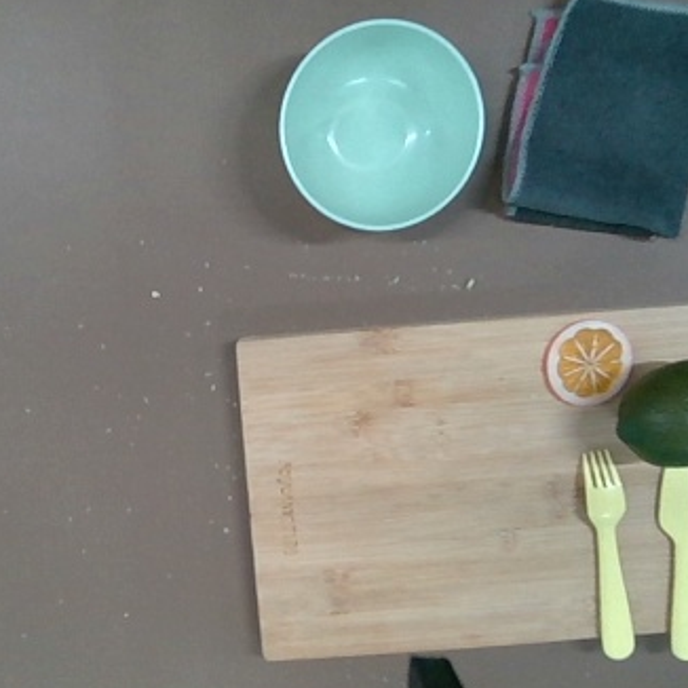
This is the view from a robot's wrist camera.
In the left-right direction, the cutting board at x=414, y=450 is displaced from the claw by 0.14 metres right.
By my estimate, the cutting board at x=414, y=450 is 0.56 metres from the camera.
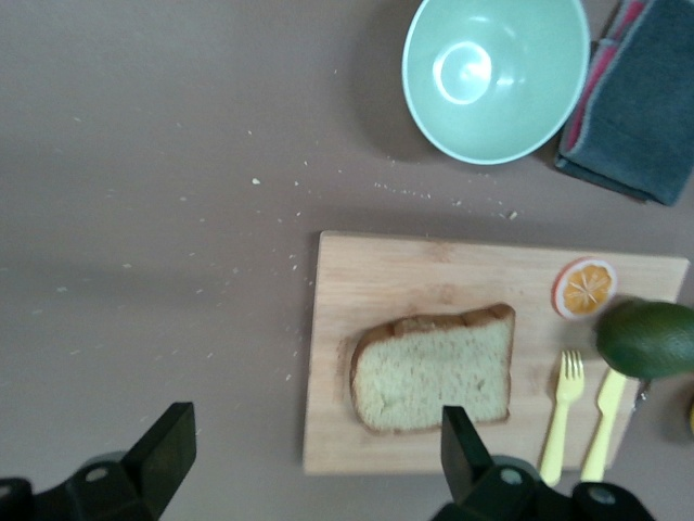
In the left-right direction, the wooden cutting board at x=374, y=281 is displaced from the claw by 0.03 metres right.
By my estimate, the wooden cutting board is 0.34 metres from the camera.
